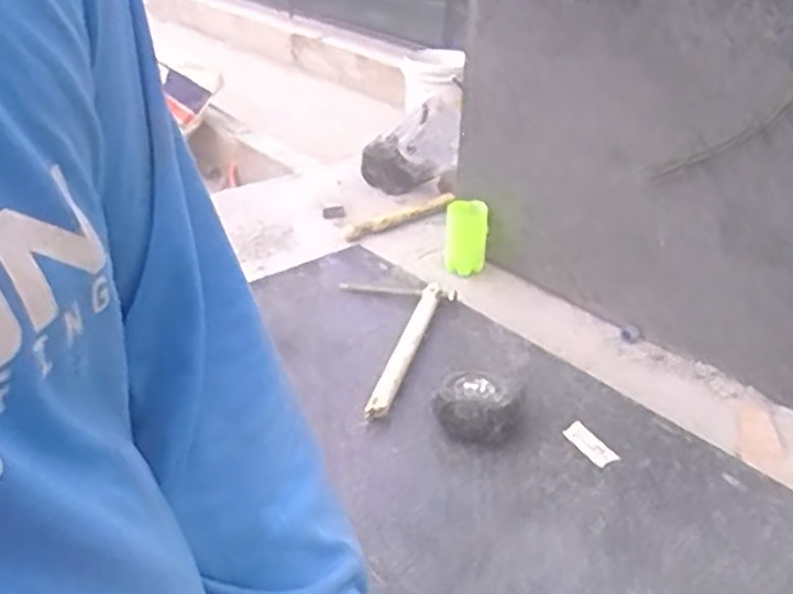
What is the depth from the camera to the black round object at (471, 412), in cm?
80.8
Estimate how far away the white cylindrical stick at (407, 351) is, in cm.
92.4
